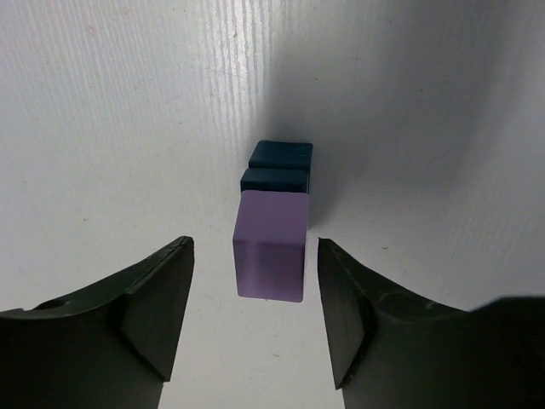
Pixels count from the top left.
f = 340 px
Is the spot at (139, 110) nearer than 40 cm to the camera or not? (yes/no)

Yes.

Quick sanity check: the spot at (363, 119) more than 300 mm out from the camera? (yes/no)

No.

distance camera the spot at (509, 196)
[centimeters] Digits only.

17.7

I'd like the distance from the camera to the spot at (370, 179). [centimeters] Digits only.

18.6

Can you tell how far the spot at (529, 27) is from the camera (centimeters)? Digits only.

13.8

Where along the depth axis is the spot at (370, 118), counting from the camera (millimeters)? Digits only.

168

